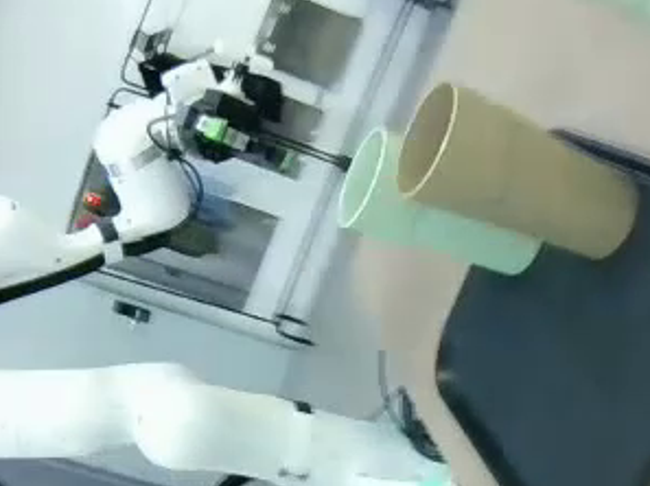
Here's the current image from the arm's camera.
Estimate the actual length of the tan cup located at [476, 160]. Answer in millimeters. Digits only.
168
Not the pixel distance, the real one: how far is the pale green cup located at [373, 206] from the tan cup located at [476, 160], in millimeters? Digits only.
132
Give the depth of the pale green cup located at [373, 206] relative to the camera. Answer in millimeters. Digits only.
600
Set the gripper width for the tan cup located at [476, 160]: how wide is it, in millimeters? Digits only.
72
